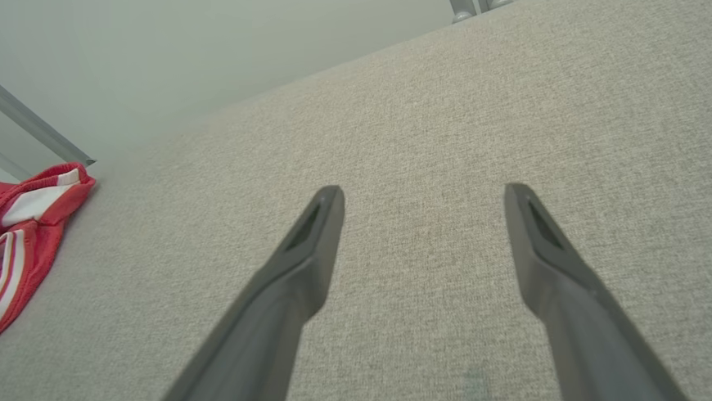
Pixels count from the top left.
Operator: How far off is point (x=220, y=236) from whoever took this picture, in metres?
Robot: The camera is 0.310 m from point (x=220, y=236).
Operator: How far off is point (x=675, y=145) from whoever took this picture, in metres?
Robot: The camera is 0.177 m from point (x=675, y=145).
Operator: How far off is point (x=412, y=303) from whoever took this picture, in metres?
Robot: The camera is 0.198 m from point (x=412, y=303).
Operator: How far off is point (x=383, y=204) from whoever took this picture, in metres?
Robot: The camera is 0.247 m from point (x=383, y=204).
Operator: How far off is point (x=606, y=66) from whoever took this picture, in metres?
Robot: The camera is 0.231 m from point (x=606, y=66).
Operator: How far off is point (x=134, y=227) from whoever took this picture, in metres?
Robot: The camera is 0.385 m from point (x=134, y=227).
